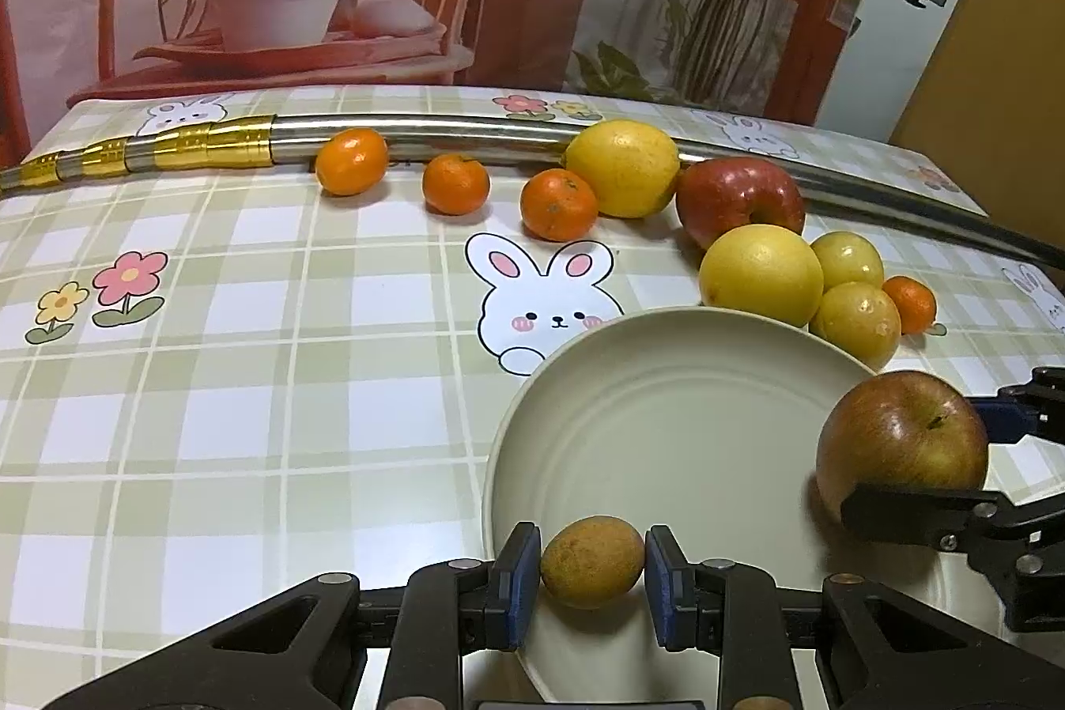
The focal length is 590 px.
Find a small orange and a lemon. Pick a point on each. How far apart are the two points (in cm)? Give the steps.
Small orange: pixel (557, 205), depth ≈ 26.9 cm
Lemon: pixel (628, 161), depth ≈ 28.3 cm
Gap across the image ≈ 4.5 cm
Depth gap = 28.3 - 26.9 = 1.4 cm
Straight-line distance = √(gap across the image² + depth gap²) = √(4.5² + 1.4²) = 4.7 cm
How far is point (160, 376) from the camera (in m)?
0.185
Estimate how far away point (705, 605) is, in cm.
10.4
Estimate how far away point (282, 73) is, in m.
0.484
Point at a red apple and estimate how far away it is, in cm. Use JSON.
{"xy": [724, 194], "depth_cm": 27.2}
